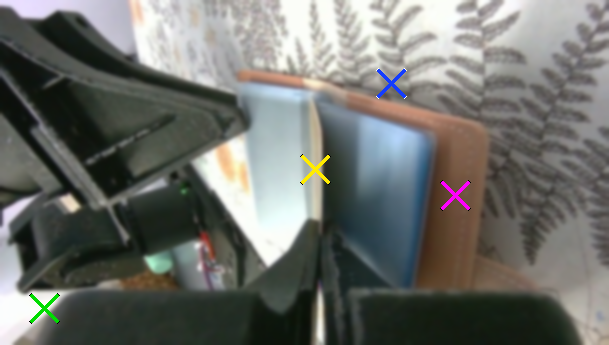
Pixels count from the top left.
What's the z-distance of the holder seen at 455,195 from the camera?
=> approx. 0.104 metres
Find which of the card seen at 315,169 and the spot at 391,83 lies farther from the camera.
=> the card seen at 315,169
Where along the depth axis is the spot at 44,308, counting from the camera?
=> approx. 0.325 metres
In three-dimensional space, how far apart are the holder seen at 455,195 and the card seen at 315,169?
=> approx. 0.064 metres
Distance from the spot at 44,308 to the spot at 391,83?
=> approx. 0.359 metres
